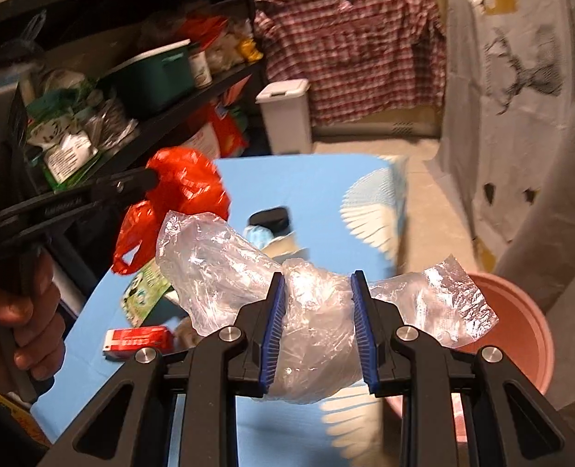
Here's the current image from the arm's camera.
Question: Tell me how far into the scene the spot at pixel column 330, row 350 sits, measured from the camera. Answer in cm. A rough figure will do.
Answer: It's roughly 11cm from the lens.

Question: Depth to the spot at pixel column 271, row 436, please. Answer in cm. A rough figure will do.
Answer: Its depth is about 23cm.

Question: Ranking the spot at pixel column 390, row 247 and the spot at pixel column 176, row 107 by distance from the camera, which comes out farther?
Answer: I think the spot at pixel column 176, row 107.

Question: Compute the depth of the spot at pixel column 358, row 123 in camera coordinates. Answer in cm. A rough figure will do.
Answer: The depth is 131cm.

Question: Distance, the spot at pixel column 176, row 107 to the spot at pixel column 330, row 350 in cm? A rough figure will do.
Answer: ~73cm

